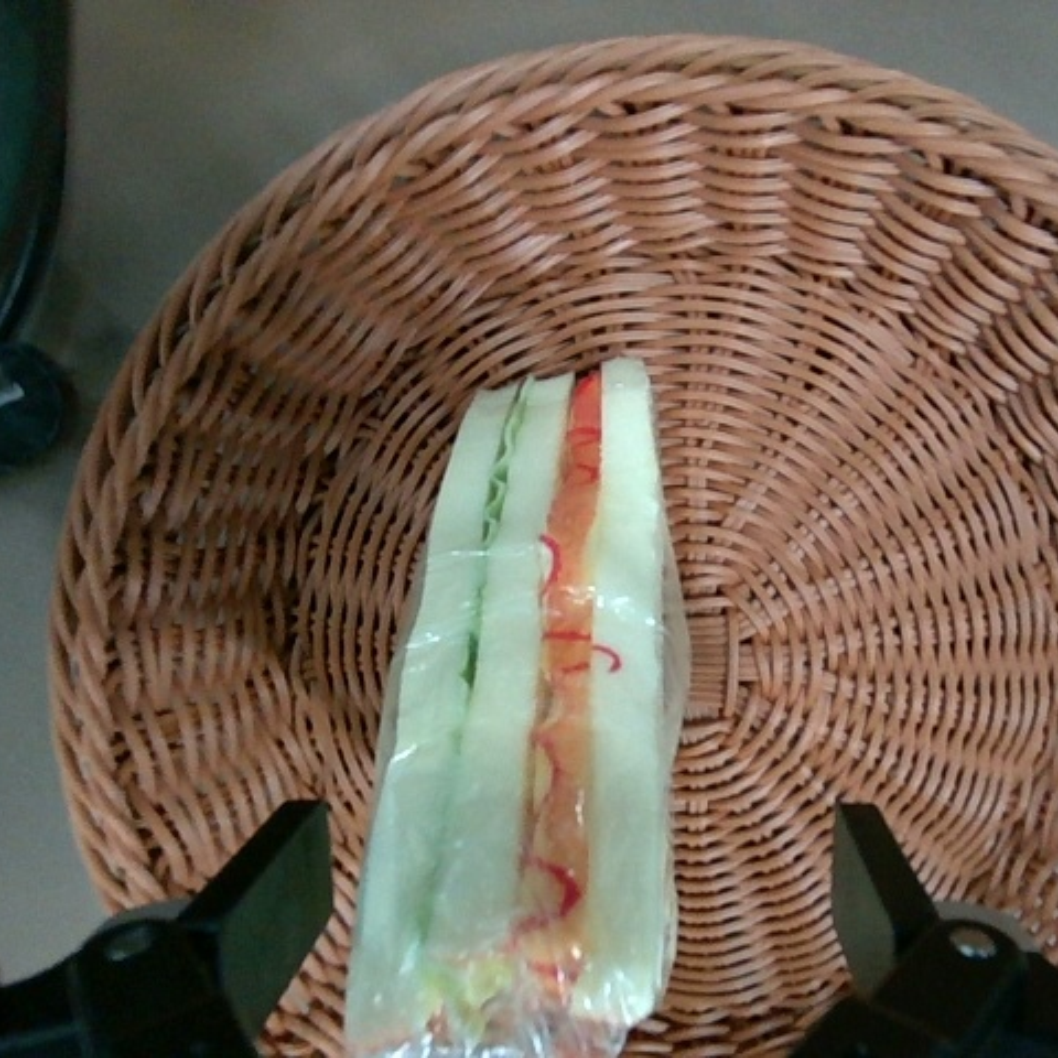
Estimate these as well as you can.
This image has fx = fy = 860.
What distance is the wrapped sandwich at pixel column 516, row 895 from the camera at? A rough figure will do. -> 13 centimetres
